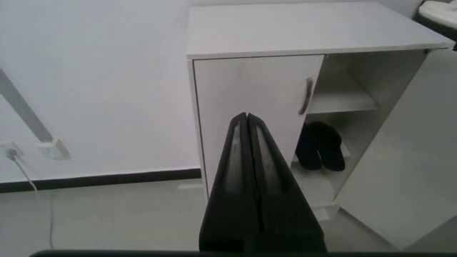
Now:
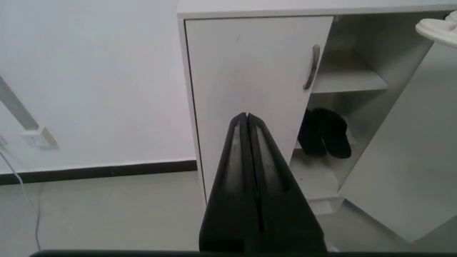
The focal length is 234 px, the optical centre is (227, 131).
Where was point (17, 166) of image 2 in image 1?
[32, 174]
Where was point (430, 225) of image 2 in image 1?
[418, 235]
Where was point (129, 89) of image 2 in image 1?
[138, 105]
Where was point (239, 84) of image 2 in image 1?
[241, 110]
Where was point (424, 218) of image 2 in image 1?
[412, 227]
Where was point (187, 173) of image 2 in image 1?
[191, 181]
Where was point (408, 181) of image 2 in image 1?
[397, 194]
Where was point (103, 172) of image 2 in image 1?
[111, 180]
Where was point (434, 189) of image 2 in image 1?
[420, 202]
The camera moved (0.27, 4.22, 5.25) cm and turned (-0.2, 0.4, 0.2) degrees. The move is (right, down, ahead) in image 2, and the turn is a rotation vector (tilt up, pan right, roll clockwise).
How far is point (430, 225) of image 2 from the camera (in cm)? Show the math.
Same point in image 1: (418, 235)
Lens distortion: small
With the camera's turn undone = (418, 235) rotated by (0.2, -0.4, -0.2) degrees = (415, 233)
Disparity in x = 415 - 430 = -15 px
Pixels from centre = 415 - 227 = 188 px
Depth = (focal length * move right - pixels from centre * move ahead) / disparity = (234 * 0.27 - 188 * 5.25) / (-15) = (63.18 - 987) / (-15) = -923.82 / (-15) = 61.6 cm
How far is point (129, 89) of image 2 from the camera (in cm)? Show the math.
Same point in image 1: (138, 105)
Lens distortion: small
With the camera's turn undone = (138, 105) rotated by (0.2, -0.4, -0.2) degrees = (136, 104)
Disparity in y = 104 - 89 = 15 px
Pixels from centre = 104 - 131 = -27 px
Depth = (focal length * move down - pixels from centre * move ahead) / disparity = (234 * 4.22 - (-27) * 5.25) / 15 = (987.48 - (-141.75)) / 15 = 1129.23 / 15 = 75.3 cm
